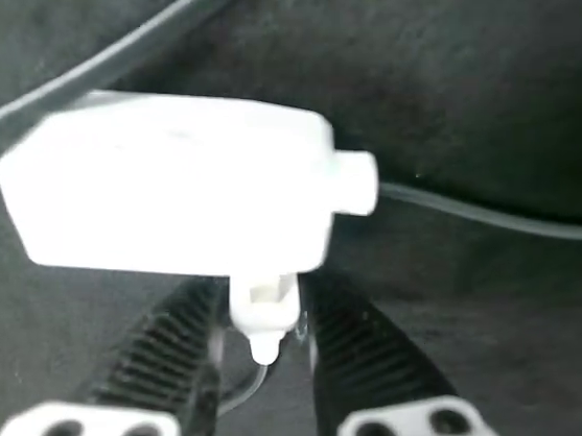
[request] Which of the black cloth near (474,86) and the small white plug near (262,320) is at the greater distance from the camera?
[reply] The small white plug is further.
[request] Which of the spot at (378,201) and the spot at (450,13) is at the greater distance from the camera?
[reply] The spot at (378,201) is further.
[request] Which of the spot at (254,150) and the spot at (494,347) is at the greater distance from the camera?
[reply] The spot at (494,347) is further.
